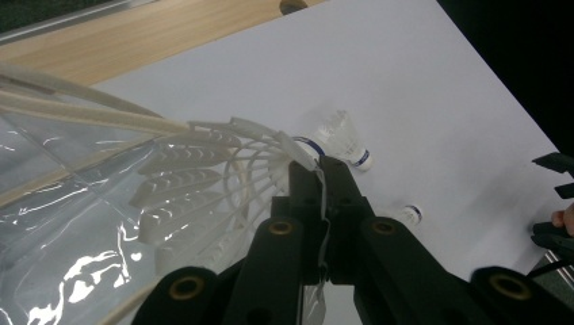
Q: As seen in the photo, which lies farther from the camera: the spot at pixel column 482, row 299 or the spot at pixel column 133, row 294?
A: The spot at pixel column 133, row 294 is more distant.
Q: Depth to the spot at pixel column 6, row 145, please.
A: Its depth is about 30.1 cm.
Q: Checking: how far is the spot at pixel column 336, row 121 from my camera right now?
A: Around 35.8 cm.
